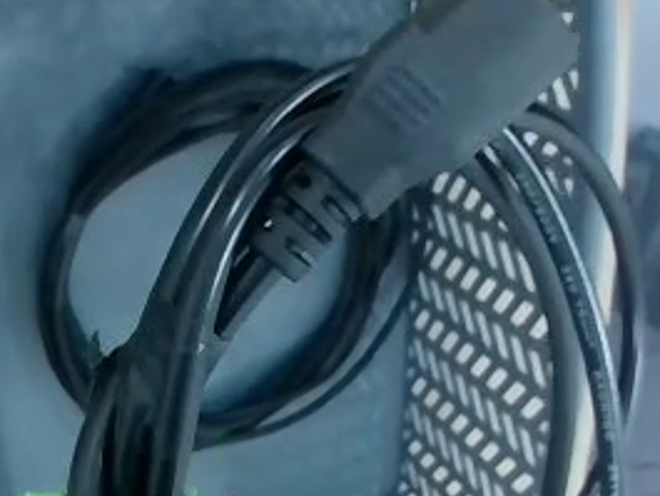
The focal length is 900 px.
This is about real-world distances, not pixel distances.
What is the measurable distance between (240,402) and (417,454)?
96 millimetres

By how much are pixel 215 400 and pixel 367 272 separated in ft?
0.292

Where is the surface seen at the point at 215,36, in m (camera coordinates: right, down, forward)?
(-0.044, -0.084, 0.349)

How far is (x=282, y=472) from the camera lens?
16.93 inches

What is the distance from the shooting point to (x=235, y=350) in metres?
0.398

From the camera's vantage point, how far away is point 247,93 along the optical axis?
1.117ft

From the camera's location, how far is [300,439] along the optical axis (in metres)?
0.427

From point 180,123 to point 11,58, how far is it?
0.069m

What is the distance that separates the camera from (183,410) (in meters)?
0.134

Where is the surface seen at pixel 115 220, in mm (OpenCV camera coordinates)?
(-86, -12, 358)

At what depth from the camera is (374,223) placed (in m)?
0.397

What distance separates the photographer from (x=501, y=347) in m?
0.354

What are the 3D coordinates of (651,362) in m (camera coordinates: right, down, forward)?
(0.643, 0.217, 1.721)

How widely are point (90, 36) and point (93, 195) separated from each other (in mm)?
62

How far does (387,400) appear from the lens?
1.438 ft

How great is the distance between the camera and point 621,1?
1.377 feet

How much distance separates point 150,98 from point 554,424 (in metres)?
0.194
